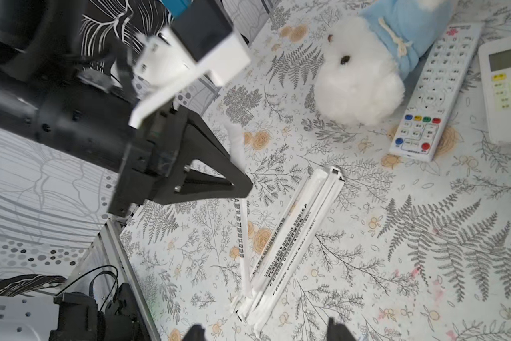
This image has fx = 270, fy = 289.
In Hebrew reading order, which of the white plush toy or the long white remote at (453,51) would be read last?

The white plush toy.

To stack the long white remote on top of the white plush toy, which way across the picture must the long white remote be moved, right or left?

Left.

